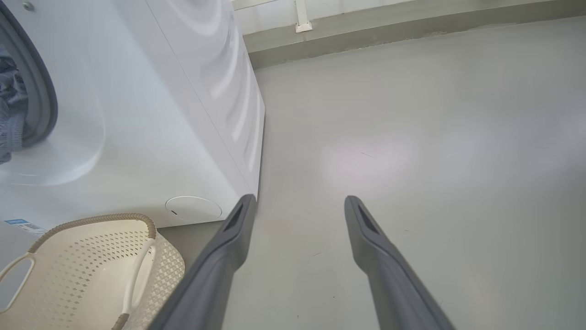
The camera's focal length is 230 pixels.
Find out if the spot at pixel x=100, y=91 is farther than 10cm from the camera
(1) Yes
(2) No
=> (1) Yes
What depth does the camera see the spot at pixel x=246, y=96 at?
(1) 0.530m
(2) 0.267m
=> (1) 0.530m
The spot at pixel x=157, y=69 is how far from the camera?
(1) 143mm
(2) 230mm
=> (2) 230mm
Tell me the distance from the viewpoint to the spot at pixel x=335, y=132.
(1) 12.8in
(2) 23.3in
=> (2) 23.3in
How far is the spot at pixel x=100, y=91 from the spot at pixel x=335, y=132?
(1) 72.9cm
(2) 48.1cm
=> (2) 48.1cm
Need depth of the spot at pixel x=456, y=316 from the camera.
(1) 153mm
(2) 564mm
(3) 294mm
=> (3) 294mm
